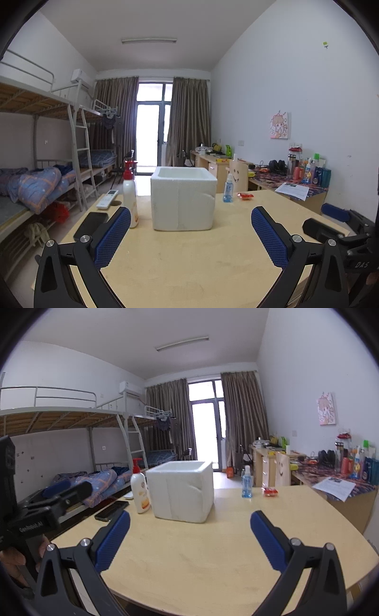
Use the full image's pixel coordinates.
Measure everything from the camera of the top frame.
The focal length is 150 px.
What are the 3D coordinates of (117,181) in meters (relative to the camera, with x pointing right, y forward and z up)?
(-1.716, 3.085, -0.382)

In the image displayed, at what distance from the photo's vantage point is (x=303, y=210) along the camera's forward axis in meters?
0.489

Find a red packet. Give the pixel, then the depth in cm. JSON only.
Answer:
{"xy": [244, 196], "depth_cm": 64.6}

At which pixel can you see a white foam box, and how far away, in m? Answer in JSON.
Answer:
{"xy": [183, 198], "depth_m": 0.380}

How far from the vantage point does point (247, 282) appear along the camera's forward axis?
20.3cm

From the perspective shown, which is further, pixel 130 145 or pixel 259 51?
pixel 130 145

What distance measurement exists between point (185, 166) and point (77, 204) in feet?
7.861

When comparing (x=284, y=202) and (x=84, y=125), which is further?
(x=84, y=125)

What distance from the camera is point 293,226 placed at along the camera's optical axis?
0.388 m

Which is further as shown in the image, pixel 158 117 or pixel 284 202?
pixel 158 117

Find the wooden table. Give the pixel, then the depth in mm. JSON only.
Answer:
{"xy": [190, 260], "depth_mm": 281}

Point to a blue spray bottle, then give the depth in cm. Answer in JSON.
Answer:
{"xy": [227, 190], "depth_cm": 62.4}

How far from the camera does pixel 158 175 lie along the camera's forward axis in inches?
16.89

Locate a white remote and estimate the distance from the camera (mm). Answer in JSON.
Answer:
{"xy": [107, 199], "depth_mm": 527}

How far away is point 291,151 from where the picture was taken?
116.0 cm

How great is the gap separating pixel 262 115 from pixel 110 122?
2748 mm

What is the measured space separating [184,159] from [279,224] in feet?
11.344

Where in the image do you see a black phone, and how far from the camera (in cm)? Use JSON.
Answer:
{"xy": [91, 224], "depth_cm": 34.2}

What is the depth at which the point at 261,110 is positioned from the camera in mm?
1722

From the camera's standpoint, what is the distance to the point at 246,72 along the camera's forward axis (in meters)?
1.935

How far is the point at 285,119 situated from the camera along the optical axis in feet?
4.284

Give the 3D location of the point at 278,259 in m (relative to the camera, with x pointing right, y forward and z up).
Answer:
(0.052, 0.061, -0.056)

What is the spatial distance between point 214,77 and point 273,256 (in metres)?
4.179
